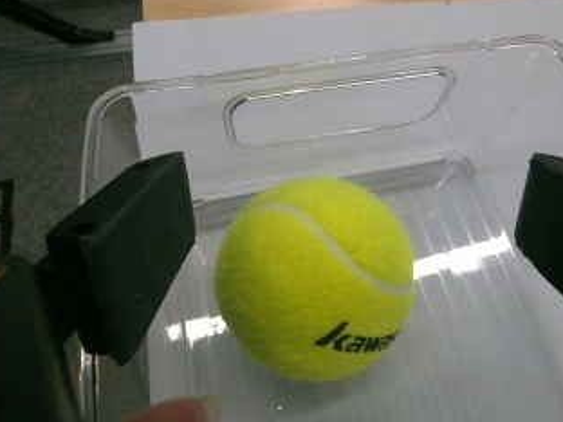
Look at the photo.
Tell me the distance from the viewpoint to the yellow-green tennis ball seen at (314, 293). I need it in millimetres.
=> 108
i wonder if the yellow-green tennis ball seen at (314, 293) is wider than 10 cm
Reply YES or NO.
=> NO
